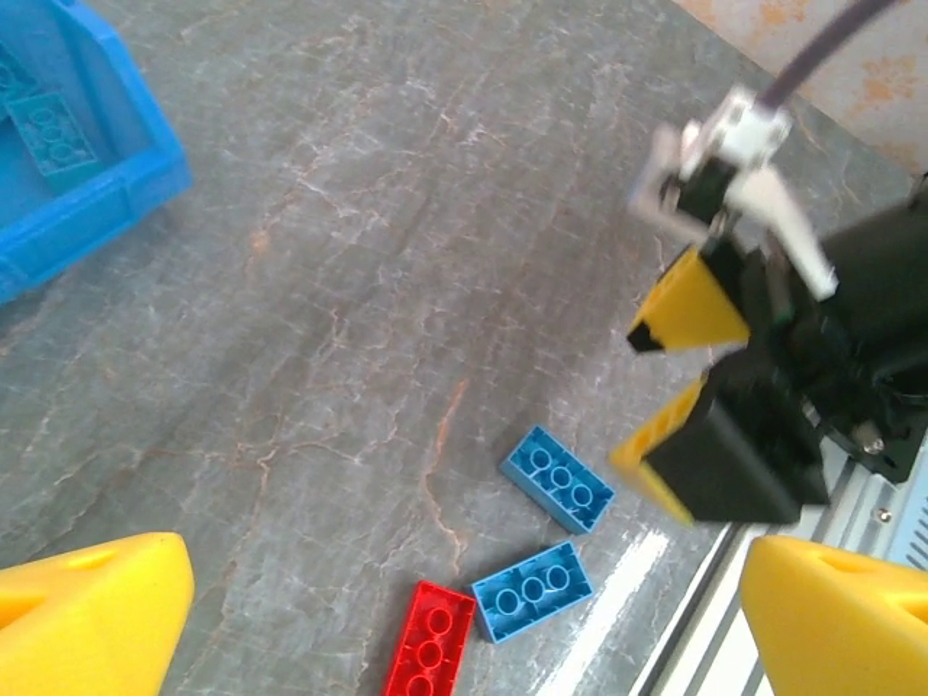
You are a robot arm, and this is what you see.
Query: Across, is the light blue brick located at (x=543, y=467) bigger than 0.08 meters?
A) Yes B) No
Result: B) No
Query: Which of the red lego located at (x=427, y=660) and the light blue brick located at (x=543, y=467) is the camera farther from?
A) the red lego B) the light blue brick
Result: B) the light blue brick
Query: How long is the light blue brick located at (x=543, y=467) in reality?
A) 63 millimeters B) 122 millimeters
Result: A) 63 millimeters
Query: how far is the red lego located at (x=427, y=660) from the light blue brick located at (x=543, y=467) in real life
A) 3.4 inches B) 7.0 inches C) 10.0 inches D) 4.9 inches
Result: D) 4.9 inches
